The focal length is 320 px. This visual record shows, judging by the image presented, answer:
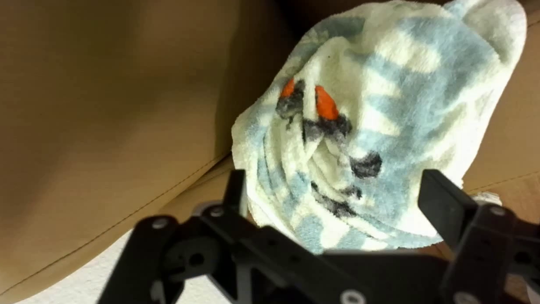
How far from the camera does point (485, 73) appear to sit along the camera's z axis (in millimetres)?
182

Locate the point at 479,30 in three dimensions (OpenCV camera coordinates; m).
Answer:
(0.124, -0.072, 0.188)

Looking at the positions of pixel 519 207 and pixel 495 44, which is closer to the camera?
pixel 495 44

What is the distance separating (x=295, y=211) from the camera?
0.258 meters

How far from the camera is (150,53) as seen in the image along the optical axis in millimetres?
264

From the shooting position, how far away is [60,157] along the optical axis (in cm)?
22.2

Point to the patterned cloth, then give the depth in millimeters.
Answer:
(378, 128), 223 millimeters

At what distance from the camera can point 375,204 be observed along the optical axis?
9.12 inches

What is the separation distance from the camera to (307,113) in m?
0.238

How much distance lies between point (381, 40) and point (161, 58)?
174 mm

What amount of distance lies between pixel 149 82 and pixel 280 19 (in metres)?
0.264

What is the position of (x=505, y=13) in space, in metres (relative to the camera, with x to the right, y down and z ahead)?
(0.136, -0.080, 0.184)

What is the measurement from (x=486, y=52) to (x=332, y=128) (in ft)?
0.326

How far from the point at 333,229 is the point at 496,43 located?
0.537ft

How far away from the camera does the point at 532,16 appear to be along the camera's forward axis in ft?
0.593

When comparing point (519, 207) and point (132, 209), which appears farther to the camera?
point (519, 207)

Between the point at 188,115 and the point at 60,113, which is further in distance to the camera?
the point at 188,115

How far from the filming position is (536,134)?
0.652 ft
